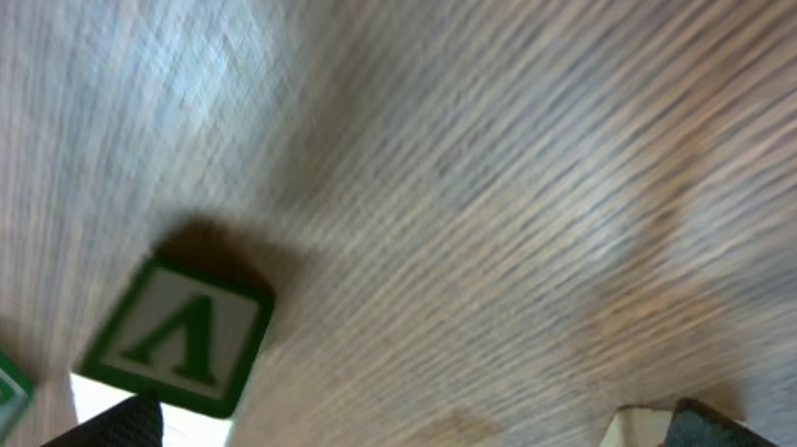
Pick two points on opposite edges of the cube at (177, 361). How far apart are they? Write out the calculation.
True size ≈ 3.0 cm
Opposite edges: (98, 334), (245, 385)
Size in pixels = √((245 - 98)² + (385 - 334)²) = 156 px
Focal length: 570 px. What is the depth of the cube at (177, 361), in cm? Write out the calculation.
Distance from the camera = focal length · true size / size in pixels = 570 · 3.0 / 156 = 11.0 cm
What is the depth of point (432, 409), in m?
0.150
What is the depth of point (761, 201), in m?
0.087
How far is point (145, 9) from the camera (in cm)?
7.9
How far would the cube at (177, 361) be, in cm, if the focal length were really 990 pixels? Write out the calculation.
Distance from the camera = focal length · true size / size in pixels = 990 · 3.0 / 156 = 19.0 cm
